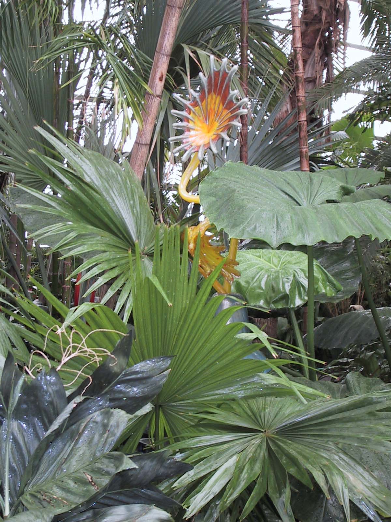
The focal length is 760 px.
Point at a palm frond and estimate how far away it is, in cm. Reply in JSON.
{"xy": [191, 340], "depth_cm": 252.0}
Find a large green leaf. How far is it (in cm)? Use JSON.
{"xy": [78, 462], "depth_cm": 208.7}
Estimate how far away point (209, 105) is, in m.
3.012
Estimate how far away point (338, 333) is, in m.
4.088
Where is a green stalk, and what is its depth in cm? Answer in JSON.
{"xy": [311, 313], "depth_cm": 312.9}
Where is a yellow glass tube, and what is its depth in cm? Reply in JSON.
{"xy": [231, 257], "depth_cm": 299.2}
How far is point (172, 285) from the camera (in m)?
2.569
